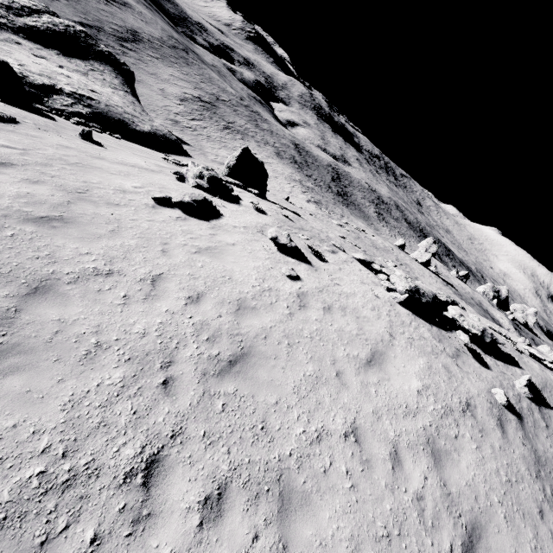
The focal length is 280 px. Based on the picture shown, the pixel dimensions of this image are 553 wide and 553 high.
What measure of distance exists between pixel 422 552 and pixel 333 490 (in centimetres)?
197

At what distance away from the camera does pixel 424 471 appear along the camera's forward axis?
20.3 ft

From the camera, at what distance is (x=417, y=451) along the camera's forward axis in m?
6.48

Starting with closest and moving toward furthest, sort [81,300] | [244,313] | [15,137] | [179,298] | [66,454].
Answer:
[66,454]
[81,300]
[179,298]
[244,313]
[15,137]

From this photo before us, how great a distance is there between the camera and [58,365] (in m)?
4.58

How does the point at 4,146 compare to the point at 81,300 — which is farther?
the point at 4,146

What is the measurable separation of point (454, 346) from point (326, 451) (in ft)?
24.4

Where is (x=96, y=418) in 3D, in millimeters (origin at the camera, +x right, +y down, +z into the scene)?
(-2784, 2197, 4273)

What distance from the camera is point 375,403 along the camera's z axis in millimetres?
6992

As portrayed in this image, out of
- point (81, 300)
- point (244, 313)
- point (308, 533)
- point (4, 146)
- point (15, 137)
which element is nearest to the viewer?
point (308, 533)

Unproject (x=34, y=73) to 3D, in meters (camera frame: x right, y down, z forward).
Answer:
(-17.25, -14.47, 19.75)

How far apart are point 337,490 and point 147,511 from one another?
3.23 metres

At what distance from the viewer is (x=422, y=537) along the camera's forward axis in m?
5.21

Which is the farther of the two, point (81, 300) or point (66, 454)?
point (81, 300)

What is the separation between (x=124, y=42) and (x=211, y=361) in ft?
233

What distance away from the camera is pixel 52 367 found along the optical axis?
178 inches

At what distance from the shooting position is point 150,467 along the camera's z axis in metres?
4.14

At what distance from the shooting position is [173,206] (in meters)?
10.3

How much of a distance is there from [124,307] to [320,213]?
30.3 meters

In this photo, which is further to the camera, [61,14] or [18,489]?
[61,14]

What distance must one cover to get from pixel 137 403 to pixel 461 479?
7282 millimetres

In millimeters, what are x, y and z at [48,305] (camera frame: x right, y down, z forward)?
(-4320, 549, 5246)

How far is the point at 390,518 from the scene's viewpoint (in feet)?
17.0
